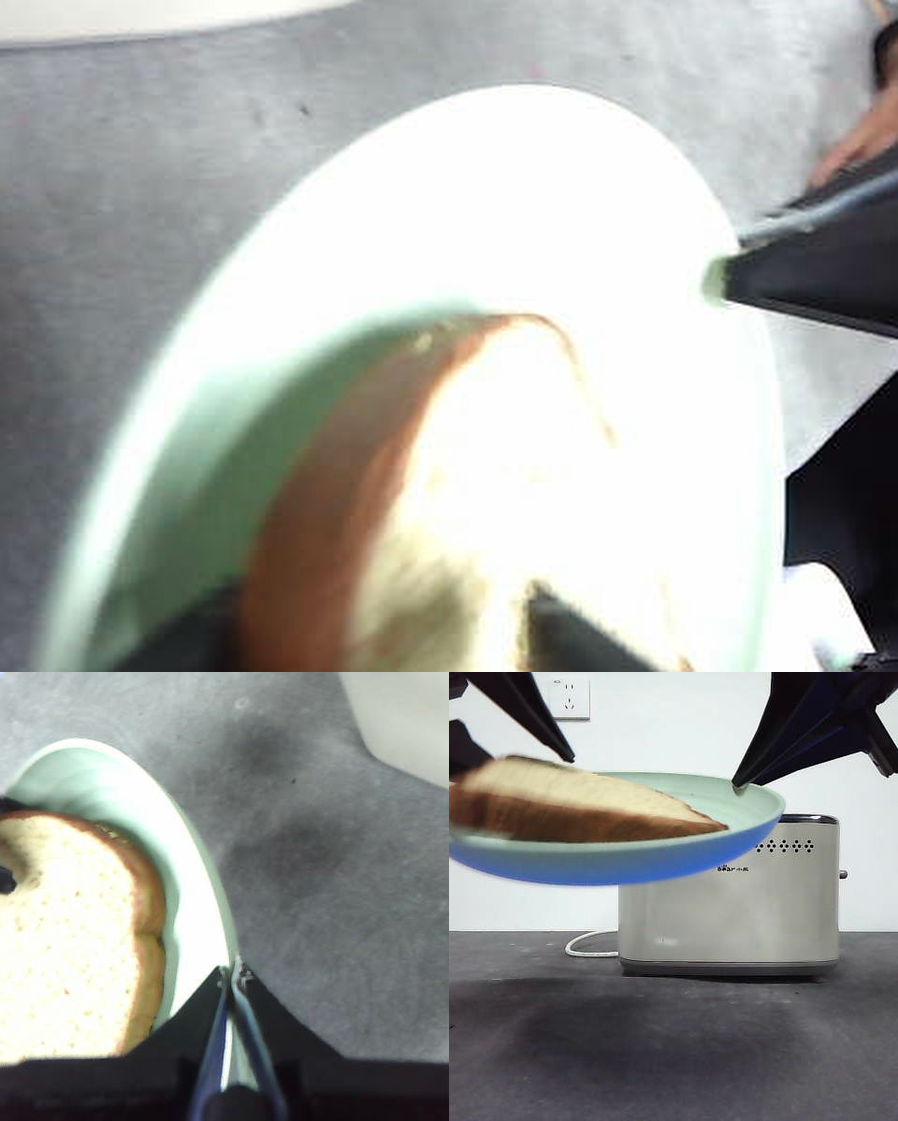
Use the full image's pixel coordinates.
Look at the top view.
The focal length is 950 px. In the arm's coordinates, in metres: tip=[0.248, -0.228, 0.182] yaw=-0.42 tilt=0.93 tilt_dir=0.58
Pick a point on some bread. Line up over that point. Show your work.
Bread: at (473, 521)
Going straight down, the gripper lands at: (381, 608)
Offset right in the picture: about 0.004 m
Offset up in the picture: about 0.009 m
Picture right, in the arm's axes = (cos(yaw), sin(yaw)) = (cos(-0.42), sin(-0.42)) = (0.913, -0.408)
Picture up, in the arm's axes = (-sin(yaw), cos(yaw)) = (0.408, 0.913)
Move = offset right * picture right + offset up * picture up = 0.004 * (0.913, -0.408) + 0.009 * (0.408, 0.913) = (0.007, 0.007) m
Goal = tip + move = (0.248, -0.228) + (0.007, 0.007) = (0.255, -0.221) m
Length of the move = sqrt(0.007^2 + 0.007^2) = 0.010 m
Already lined up (within 0.02 m)? 0.010 < 0.02, so yes
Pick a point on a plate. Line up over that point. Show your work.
Plate: at (536, 205)
Going straight down, the gripper lands at: (381, 608)
Offset right in the picture: about 0.031 m
Offset up in the picture: about 0.075 m
Picture right, in the arm's axes = (cos(yaw), sin(yaw)) = (cos(-0.42), sin(-0.42)) = (0.913, -0.408)
Picture up, in the arm's axes = (-sin(yaw), cos(yaw)) = (0.408, 0.913)
Move = offset right * picture right + offset up * picture up = 0.031 * (0.913, -0.408) + 0.075 * (0.408, 0.913) = (0.059, 0.056) m
Goal = tip + move = (0.248, -0.228) + (0.059, 0.056) = (0.307, -0.172) m
Length of the move = sqrt(0.059^2 + 0.056^2) = 0.081 m
Already lined up (within 0.02 m)? 0.081 >= 0.02, so no
